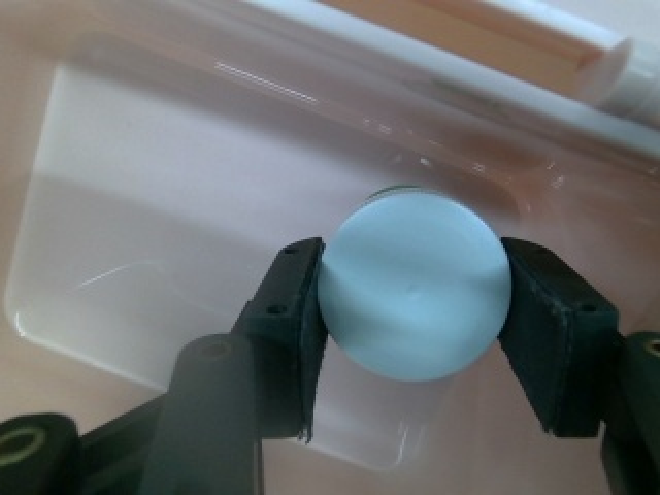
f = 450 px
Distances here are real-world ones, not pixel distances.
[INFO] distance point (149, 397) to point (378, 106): 16.5 centimeters
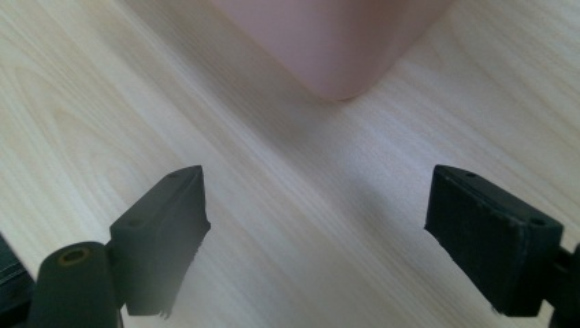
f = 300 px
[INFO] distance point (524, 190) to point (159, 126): 19.1 centimeters
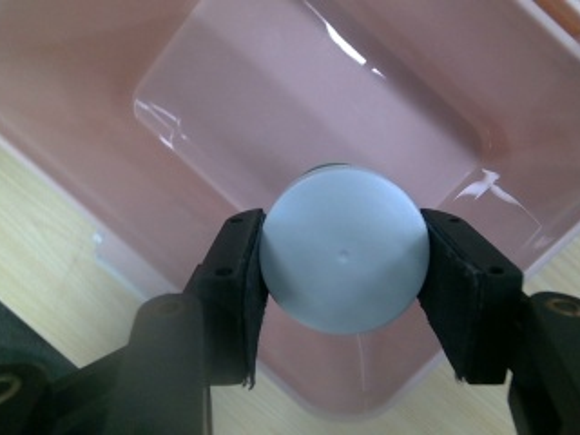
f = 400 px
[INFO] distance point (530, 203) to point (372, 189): 11.4 centimeters
